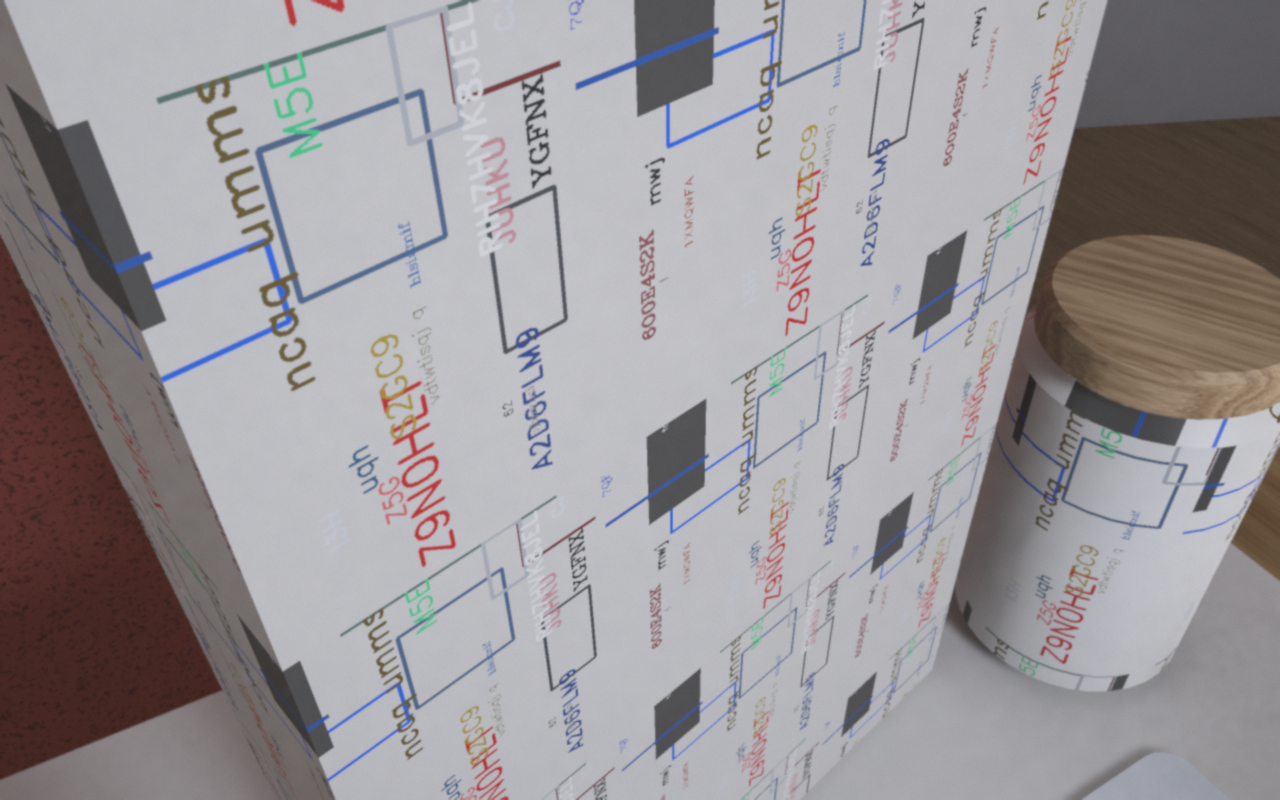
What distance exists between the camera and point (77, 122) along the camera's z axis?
0.084 meters

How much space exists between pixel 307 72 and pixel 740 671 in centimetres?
17.1

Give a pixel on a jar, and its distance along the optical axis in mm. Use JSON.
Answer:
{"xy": [1122, 457], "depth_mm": 268}

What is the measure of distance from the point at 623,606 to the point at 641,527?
0.056 feet

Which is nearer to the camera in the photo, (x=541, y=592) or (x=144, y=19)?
(x=144, y=19)

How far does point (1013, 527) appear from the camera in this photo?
0.307 m

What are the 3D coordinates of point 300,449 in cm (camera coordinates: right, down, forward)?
(-3.8, 0.5, 11.6)

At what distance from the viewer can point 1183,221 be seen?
227.5 cm

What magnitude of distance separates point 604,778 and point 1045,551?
15.6cm

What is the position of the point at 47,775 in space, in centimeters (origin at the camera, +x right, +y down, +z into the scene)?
(-18.1, 11.5, 32.0)

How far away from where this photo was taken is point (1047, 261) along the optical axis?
2170 millimetres

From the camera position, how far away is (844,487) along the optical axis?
223mm

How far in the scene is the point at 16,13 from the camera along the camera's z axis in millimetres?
78

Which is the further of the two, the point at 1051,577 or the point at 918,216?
the point at 1051,577

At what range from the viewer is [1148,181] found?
7.908 ft

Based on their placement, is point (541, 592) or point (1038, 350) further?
point (1038, 350)

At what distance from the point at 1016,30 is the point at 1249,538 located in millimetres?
613

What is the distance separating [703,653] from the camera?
21.4 centimetres
